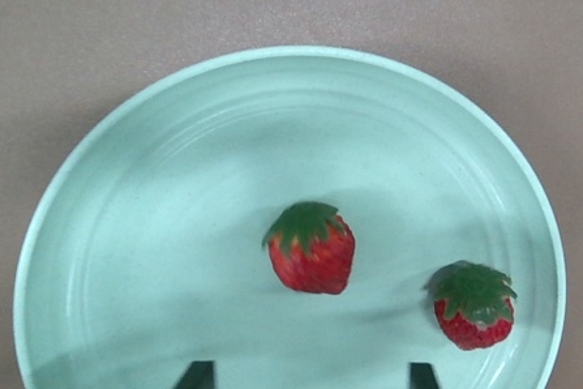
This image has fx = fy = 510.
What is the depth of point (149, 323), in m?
0.188
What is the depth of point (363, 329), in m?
0.203
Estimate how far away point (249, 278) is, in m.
0.192
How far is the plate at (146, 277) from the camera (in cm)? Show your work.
Real span ≈ 19.1 cm
Edges: (17, 274), (564, 274)
Apparent span = 564 - 17 = 547 px
Distance from the camera = focal length · real span / apparent span = 510 · 19.1 / 547 = 17.8 cm
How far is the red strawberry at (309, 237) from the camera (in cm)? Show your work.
Real span ≈ 3.2 cm
Edges: (309, 202), (309, 291)
Apparent span = 291 - 202 = 89 px
Distance from the camera = focal length · real span / apparent span = 510 · 3.2 / 89 = 18.3 cm
